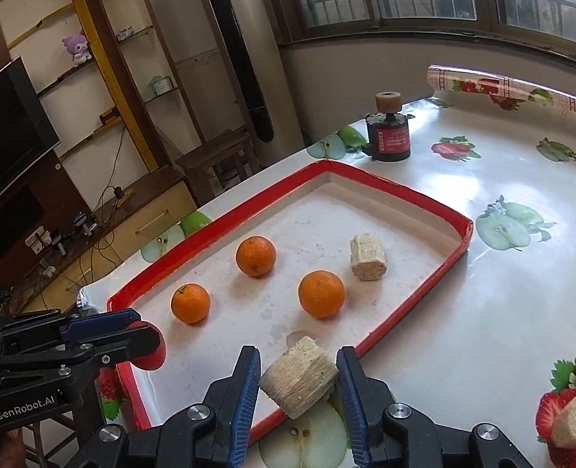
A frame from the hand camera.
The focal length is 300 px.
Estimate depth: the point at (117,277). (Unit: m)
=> The camera is 0.317 m from the point at (117,277).
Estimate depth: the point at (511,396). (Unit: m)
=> The camera is 0.134 m from the point at (511,396).
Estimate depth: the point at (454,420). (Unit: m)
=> The camera is 0.138 m from the point at (454,420).
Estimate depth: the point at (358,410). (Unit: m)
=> The camera is 0.077 m from the point at (358,410).
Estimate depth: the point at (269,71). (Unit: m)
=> The camera is 1.757 m from the point at (269,71).
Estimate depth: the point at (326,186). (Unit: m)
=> The camera is 0.369 m from the point at (326,186).
